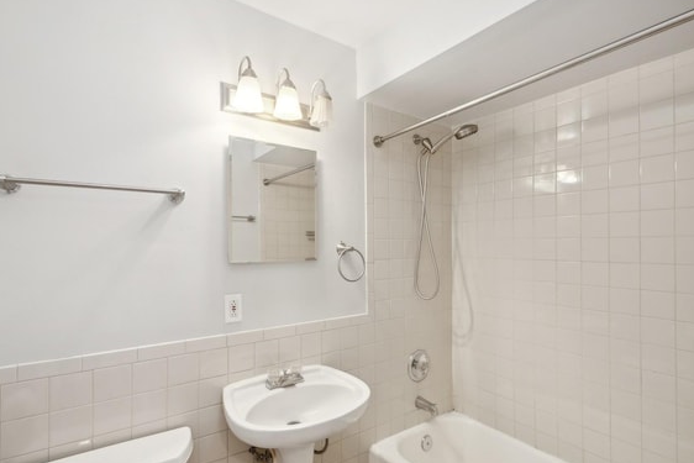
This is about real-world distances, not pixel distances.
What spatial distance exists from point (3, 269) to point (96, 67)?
29.1 inches

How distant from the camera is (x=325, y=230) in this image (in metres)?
1.77

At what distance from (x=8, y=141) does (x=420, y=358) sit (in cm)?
209

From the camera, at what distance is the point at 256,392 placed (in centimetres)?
143

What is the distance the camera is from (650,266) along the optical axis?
5.09 feet

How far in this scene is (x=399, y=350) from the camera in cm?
203

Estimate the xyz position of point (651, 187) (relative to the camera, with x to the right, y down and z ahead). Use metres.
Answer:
(1.36, -0.20, 1.56)

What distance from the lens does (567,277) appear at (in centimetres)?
182

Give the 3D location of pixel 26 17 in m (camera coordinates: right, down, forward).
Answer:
(-1.04, -0.69, 1.12)

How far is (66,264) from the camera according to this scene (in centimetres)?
114

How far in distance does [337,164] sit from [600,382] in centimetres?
169

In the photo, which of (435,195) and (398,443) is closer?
(398,443)

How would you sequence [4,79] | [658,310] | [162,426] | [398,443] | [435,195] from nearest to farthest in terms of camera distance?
[4,79] < [162,426] < [658,310] < [398,443] < [435,195]

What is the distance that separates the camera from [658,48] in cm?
148

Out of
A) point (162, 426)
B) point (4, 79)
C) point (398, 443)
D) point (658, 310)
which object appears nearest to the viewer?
point (4, 79)

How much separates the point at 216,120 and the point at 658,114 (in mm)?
1929

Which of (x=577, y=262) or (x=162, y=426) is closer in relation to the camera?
(x=162, y=426)

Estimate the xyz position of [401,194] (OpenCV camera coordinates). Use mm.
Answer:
(327, -221, 2079)

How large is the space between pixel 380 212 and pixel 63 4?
155 centimetres

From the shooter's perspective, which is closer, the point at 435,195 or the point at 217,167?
the point at 217,167

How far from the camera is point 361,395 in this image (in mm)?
1428

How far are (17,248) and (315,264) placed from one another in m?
1.10

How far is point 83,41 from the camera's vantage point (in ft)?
3.95
